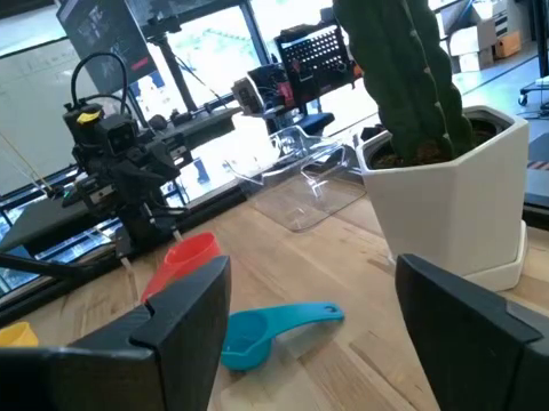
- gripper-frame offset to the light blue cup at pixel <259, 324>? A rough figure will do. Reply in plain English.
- To land the fingertips on the light blue cup at pixel <259, 324>, translate the gripper 3 cm to the left, 19 cm down and 21 cm forward.
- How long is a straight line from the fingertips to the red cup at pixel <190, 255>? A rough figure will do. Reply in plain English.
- The red cup at pixel <190, 255> is located 44 cm from the end effector's fingertips.
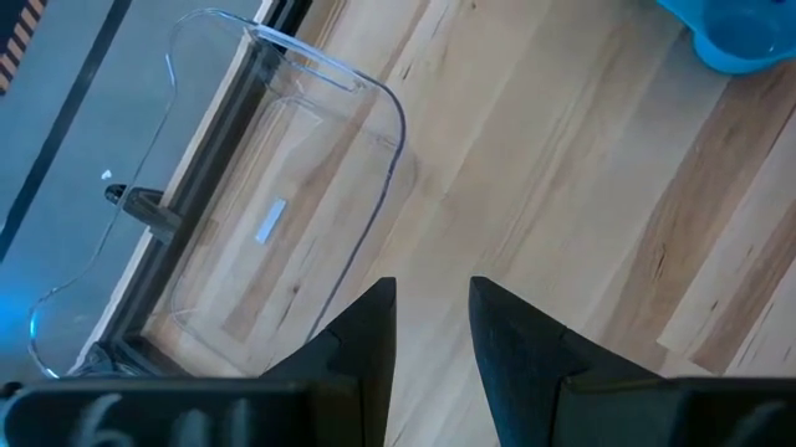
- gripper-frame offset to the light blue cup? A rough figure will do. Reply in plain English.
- To land the fingertips on the light blue cup, translate the gripper 22 cm to the right, 9 cm up and 21 cm forward.
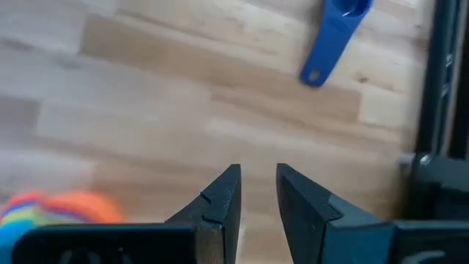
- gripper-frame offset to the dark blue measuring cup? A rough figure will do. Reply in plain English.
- To land the fingertips on the dark blue measuring cup, translate the gripper 11 cm to the right, 9 cm up and 19 cm forward.
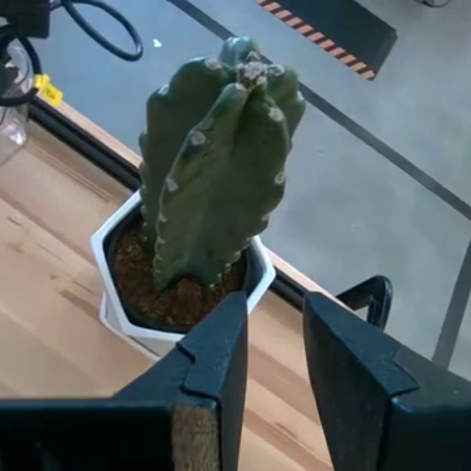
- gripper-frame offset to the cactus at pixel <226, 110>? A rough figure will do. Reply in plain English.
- To land the fingertips on the cactus, translate the gripper 1 cm to the left, 5 cm up and 5 cm forward.
